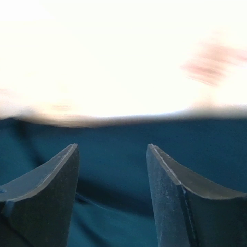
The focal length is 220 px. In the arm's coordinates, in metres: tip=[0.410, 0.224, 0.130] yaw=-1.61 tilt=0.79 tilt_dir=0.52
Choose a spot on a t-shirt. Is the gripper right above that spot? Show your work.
T-shirt: at (226, 149)
Where the gripper would land: (161, 117)
Offset right in the picture ~ 0.067 m
Offset up in the picture ~ -0.026 m
Picture right, in the arm's axes = (cos(yaw), sin(yaw)) = (cos(-1.61), sin(-1.61)) = (-0.039, -0.999)
Picture up, in the arm's axes = (-sin(yaw), cos(yaw)) = (0.999, -0.039)
Move = offset right * picture right + offset up * picture up = 0.067 * (-0.039, -0.999) + (-0.026) * (0.999, -0.039) = (-0.029, -0.066) m
New position = tip + move = (0.410, 0.224) + (-0.029, -0.066) = (0.381, 0.158) m
Distance to move = sqrt((-0.029)**2 + (-0.066)**2) = 0.072 m
Lined up (within 0.02 m)? 0.072 >= 0.02, so no
